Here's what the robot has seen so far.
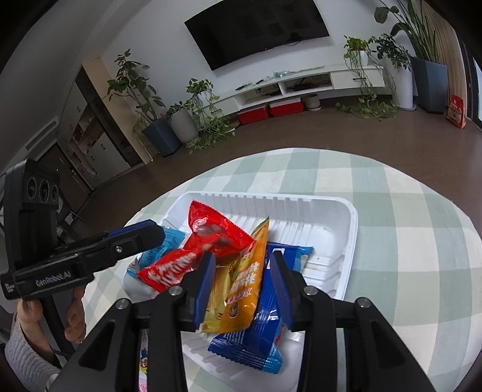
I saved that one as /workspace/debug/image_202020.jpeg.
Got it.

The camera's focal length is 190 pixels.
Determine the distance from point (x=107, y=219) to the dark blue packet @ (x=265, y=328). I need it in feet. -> 9 ft or so.
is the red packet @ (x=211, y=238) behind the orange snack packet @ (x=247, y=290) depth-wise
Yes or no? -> Yes.
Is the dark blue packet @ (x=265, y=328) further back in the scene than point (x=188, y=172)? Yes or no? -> No.
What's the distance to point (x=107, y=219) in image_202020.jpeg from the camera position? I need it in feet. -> I'd estimate 7 ft.
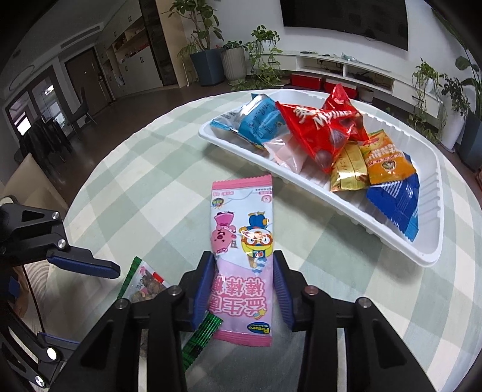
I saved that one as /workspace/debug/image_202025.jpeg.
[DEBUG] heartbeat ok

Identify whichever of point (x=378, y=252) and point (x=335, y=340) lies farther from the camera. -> The more distant is point (x=378, y=252).
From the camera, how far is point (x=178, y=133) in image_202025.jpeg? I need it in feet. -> I'd say 1 ft.
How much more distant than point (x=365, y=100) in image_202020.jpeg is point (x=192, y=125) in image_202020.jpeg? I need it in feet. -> Around 3 ft deeper.
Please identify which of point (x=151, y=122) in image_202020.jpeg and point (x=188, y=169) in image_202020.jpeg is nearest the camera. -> Going with point (x=188, y=169) in image_202020.jpeg.
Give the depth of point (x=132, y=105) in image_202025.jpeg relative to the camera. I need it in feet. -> 8 ft from the camera.
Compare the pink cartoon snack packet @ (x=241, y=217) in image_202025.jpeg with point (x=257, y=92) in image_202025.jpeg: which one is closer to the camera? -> It looks like the pink cartoon snack packet @ (x=241, y=217) in image_202025.jpeg is nearer.
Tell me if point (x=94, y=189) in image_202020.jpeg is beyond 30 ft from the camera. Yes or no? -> No.
